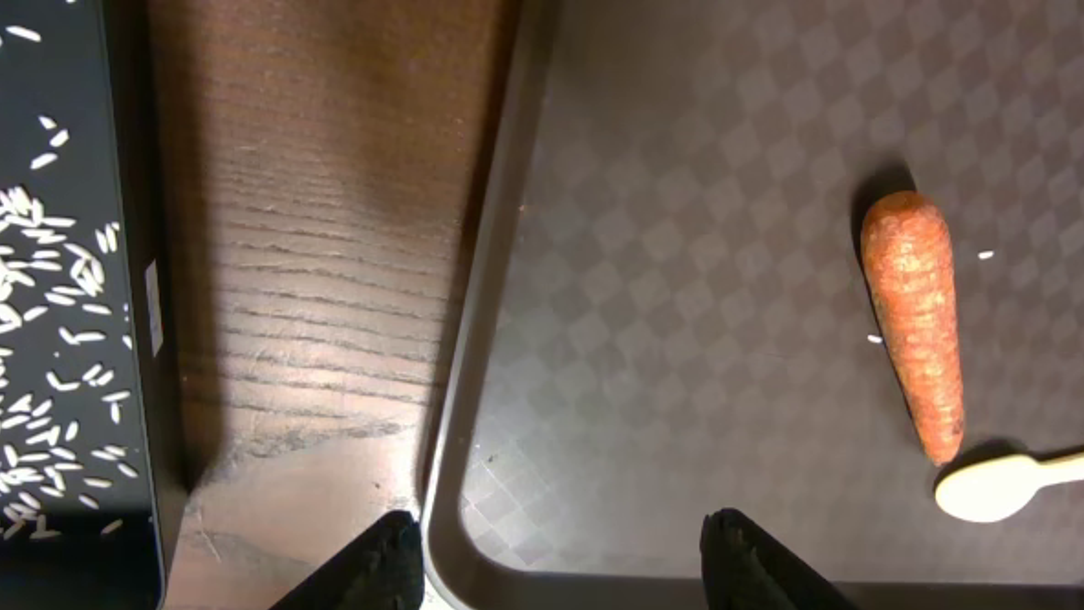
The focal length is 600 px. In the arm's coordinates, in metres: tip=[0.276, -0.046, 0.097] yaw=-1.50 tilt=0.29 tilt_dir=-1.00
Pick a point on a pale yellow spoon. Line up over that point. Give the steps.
Pale yellow spoon: at (986, 491)
Going straight down, the gripper lands at: (473, 339)
Error right in the image: about 0.229 m
Error up in the image: about -0.090 m
Image right, in the arm's axes = (cos(yaw), sin(yaw)) = (cos(-1.50), sin(-1.50)) = (0.071, -0.997)
Image up, in the arm's axes = (-sin(yaw), cos(yaw)) = (0.997, 0.071)
Move = error right * image right + error up * image up = 0.229 * (0.071, -0.997) + (-0.090) * (0.997, 0.071) = (-0.073, -0.235) m
New position = tip + move = (0.276, -0.046) + (-0.073, -0.235) = (0.203, -0.281) m
Distance to move = sqrt((-0.073)^2 + (-0.235)^2) = 0.246 m
Lined up before moving (within 0.02 m)? 0.246 >= 0.02, so no
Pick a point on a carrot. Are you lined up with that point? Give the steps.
Carrot: at (905, 229)
Going straight down, the gripper lands at: (473, 339)
Error right in the image: about 0.137 m
Error up in the image: about 0.034 m
Image right, in the arm's axes = (cos(yaw), sin(yaw)) = (cos(-1.50), sin(-1.50)) = (0.071, -0.997)
Image up, in the arm's axes = (-sin(yaw), cos(yaw)) = (0.997, 0.071)
Move = error right * image right + error up * image up = 0.137 * (0.071, -0.997) + 0.034 * (0.997, 0.071) = (0.044, -0.134) m
New position = tip + move = (0.276, -0.046) + (0.044, -0.134) = (0.320, -0.180) m
Distance to move = sqrt(0.044^2 + (-0.134)^2) = 0.141 m
Lined up (within 0.02 m)? 0.141 >= 0.02, so no
